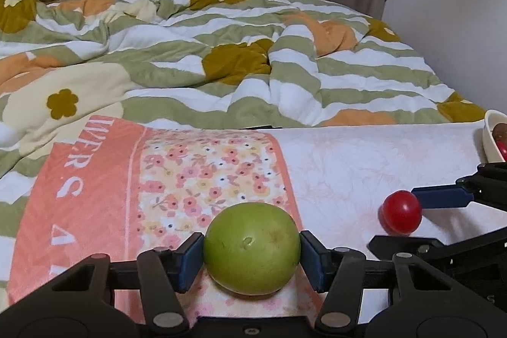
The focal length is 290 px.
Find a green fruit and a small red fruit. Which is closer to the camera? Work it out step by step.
Green fruit: pixel (253, 242), depth ~ 12.5 cm
Small red fruit: pixel (401, 208), depth ~ 18.2 cm
Comparison: 12.5 < 18.2
Closer: green fruit
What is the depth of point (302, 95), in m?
0.52
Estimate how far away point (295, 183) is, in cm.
20.8
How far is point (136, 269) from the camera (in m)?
0.10
